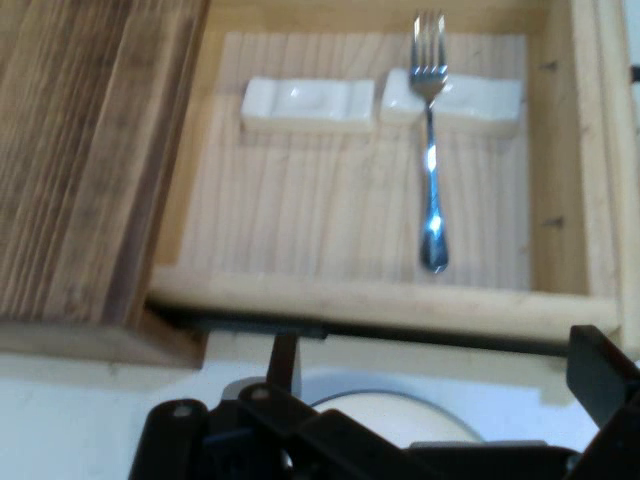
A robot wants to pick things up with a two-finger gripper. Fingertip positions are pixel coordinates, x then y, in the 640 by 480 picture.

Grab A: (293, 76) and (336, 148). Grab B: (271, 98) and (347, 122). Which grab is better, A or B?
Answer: A

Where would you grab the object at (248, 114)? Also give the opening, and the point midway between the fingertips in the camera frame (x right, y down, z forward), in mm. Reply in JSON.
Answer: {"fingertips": [[304, 143], [314, 78]], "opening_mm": 63, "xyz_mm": [-9, -106, 494]}

